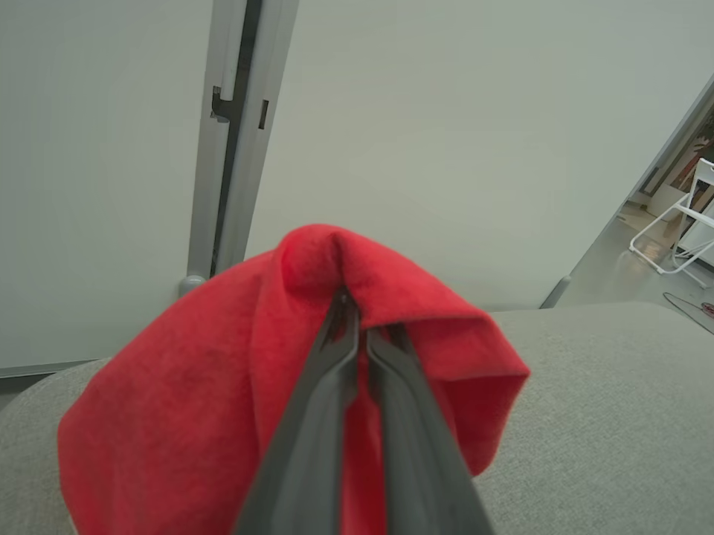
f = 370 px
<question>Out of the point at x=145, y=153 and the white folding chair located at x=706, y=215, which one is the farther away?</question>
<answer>white folding chair located at x=706, y=215</answer>
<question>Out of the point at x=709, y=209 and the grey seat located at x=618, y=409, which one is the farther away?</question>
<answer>point at x=709, y=209</answer>
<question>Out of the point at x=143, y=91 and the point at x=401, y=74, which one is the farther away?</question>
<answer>point at x=401, y=74</answer>
